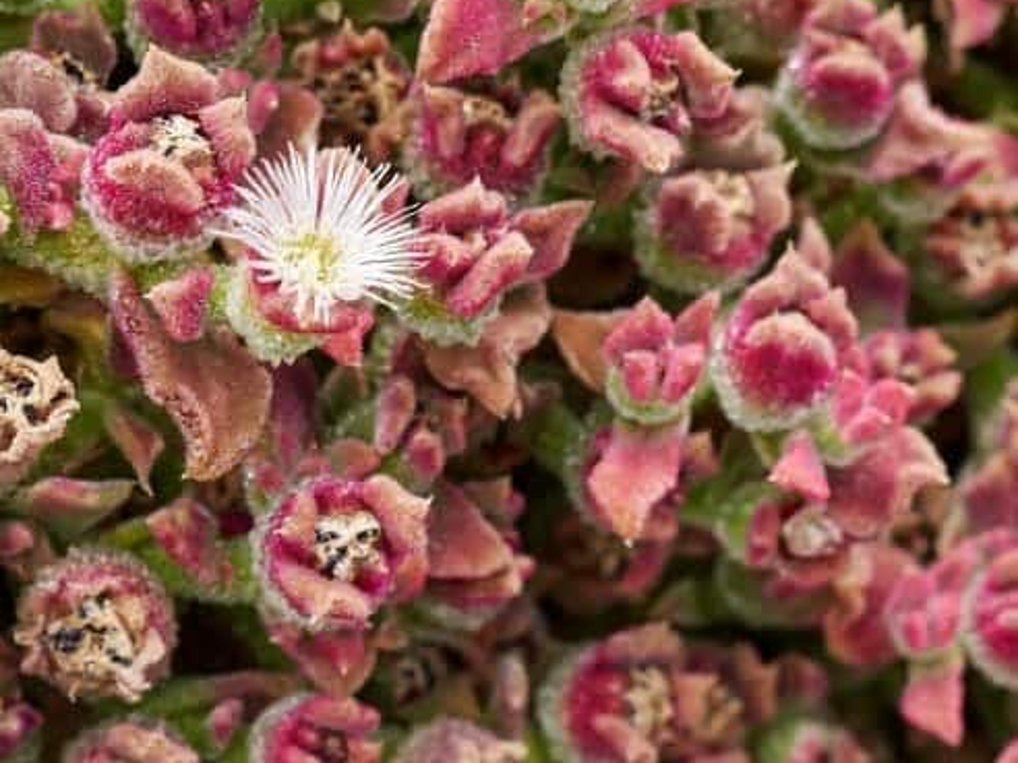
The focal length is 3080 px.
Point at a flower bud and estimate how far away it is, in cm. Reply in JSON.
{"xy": [166, 160], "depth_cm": 26.5}
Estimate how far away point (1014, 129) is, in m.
0.35
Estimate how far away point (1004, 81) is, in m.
0.36
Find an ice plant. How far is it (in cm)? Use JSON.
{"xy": [315, 251], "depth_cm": 26.4}
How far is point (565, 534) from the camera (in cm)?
32.1
